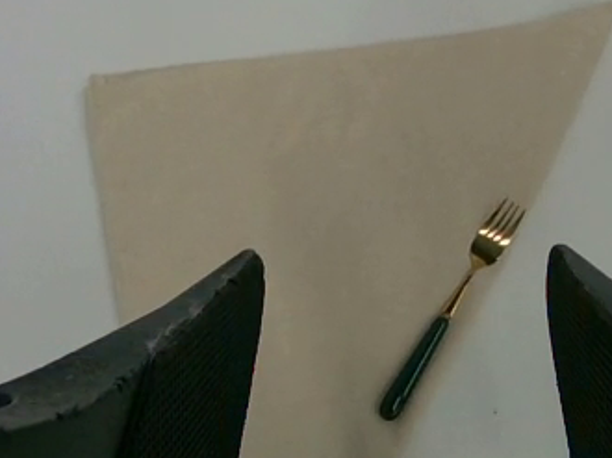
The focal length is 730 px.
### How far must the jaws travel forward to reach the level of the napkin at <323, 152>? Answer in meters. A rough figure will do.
About 0.30 meters.

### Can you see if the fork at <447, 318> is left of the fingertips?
no

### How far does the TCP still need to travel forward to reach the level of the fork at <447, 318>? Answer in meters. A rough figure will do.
Something like 0.18 meters.

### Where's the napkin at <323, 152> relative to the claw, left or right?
From what I can see, left.

